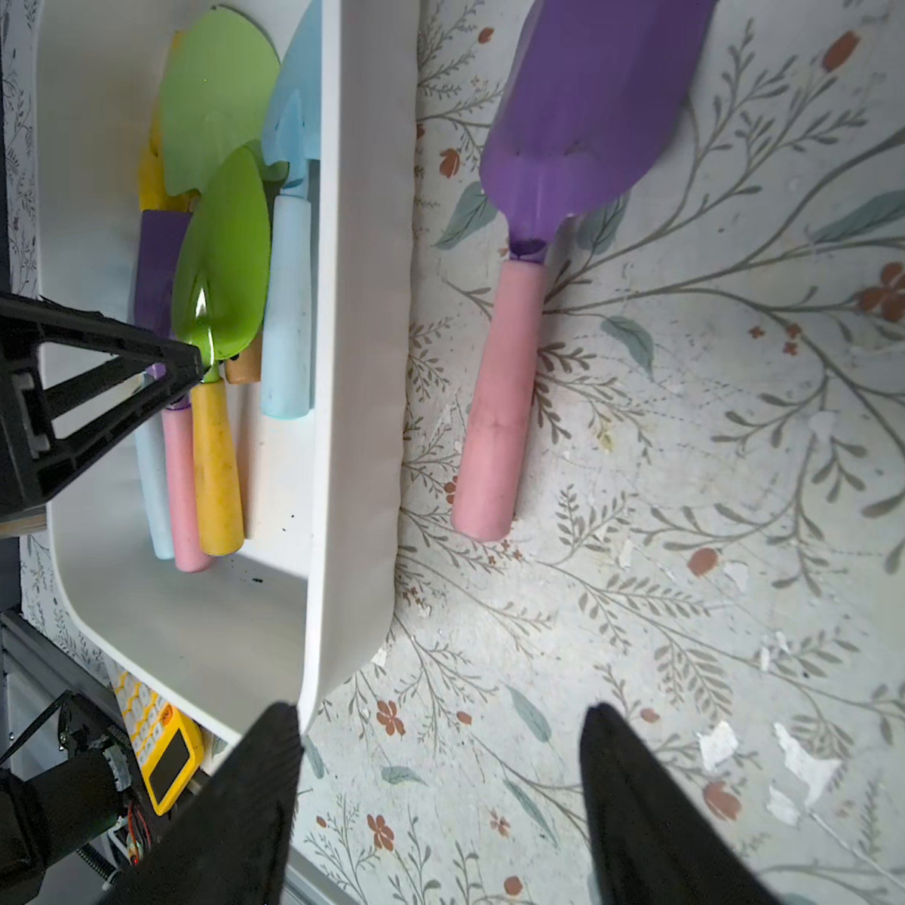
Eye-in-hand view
Query: How far apart are the fingertips and the green shovel @ column 220, row 258?
Result: approximately 23.5 centimeters
Query: Does aligning the hand with the purple shovel @ column 590, row 118 involve moving right? Answer yes or no.
Result: yes
Query: Along the gripper's pointing direction, how far is the fingertip plane from the purple shovel @ column 590, row 118?
Result: approximately 13.0 centimeters
